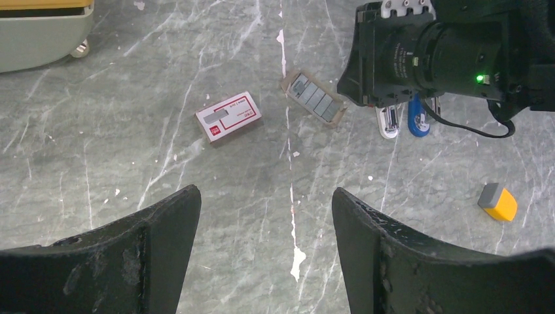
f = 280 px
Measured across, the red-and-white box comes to 3.7 centimetres.
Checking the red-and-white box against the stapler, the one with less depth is the red-and-white box.
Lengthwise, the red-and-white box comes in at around 6.8 centimetres.
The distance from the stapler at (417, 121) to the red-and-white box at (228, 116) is 28.6 centimetres.
